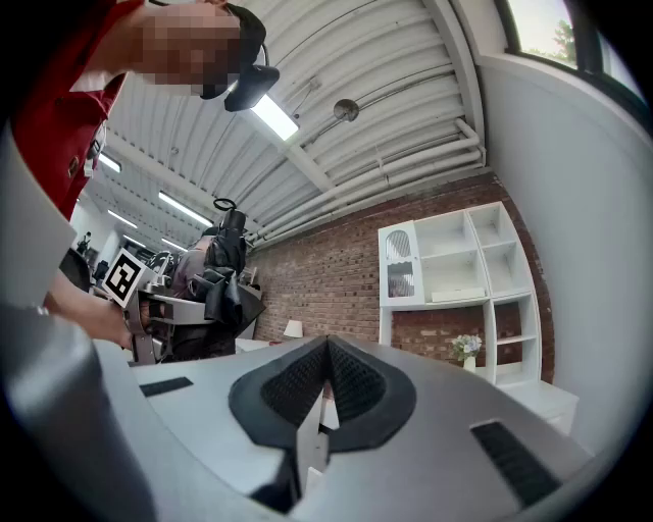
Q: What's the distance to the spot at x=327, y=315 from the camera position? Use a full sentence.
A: From the viewpoint of this photo, the spot at x=327, y=315 is 170.5 centimetres away.
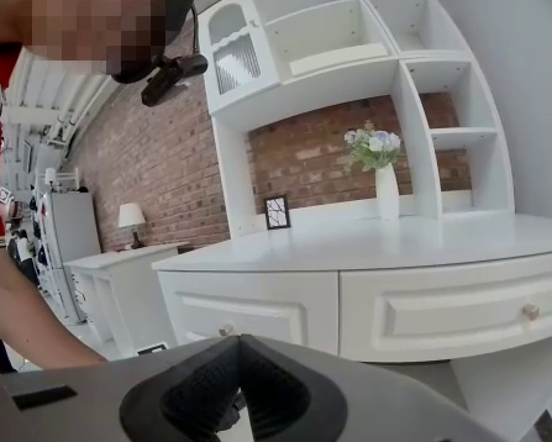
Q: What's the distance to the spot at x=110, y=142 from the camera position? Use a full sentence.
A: From the viewpoint of this photo, the spot at x=110, y=142 is 152.7 centimetres away.
